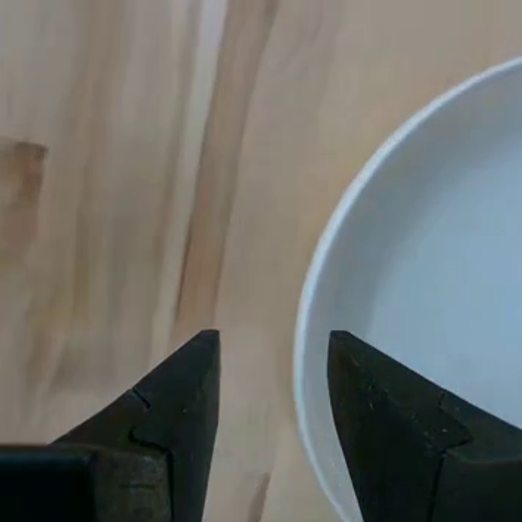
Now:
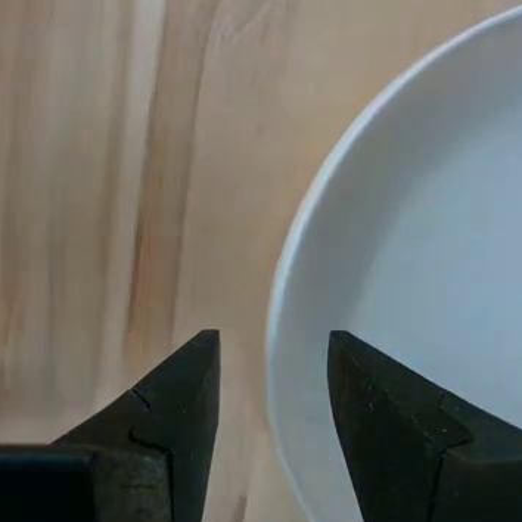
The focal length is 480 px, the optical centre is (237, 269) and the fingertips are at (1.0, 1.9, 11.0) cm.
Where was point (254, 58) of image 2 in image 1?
[298, 85]
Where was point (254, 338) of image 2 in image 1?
[285, 329]
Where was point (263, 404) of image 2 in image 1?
[289, 392]
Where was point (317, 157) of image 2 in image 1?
[349, 172]
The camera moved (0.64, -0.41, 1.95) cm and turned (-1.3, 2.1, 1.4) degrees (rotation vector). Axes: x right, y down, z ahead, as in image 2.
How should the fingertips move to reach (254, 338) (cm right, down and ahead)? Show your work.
In image 1: (285, 329)
Lens distortion: small
Corrected for the turn = (285, 329) rotated by (1.3, -2.1, -1.4) degrees = (268, 317)
Parallax in y = 317 - 338 = -21 px
Pixels from centre = 317 - 269 = 48 px
Depth = (focal length * move down - pixels from centre * move ahead) / parallax = (480 * (-0.41) - 48 * 1.95) / (-21) = (-196.8 - 93.6) / (-21) = -290.4 / (-21) = 13.8 cm
Right of the camera = (x - centre x) * depth / focal length = (254 - 237) * 13.8 / 480 = 0.5 cm
Down from the camera = (y - centre y) * depth / focal length = (338 - 269) * 13.8 / 480 = 2.0 cm
From the fingertips = (right, down, depth) - fingertips = (0.5, 2.0, 13.8) - (1.0, 1.9, 11.0) = (-0.5, 0.1, 2.8) cm
Is that point where the fingertips would close? no
